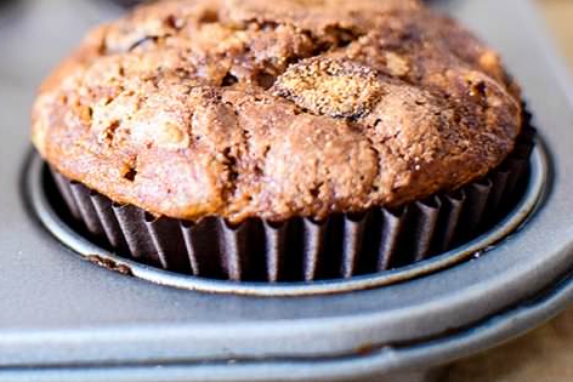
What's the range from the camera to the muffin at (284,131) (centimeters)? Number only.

19.7

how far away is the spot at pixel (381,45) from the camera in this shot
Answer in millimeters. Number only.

216

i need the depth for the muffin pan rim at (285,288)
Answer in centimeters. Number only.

19.5

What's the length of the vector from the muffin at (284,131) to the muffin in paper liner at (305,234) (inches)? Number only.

0.6

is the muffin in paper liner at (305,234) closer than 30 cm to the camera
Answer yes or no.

yes

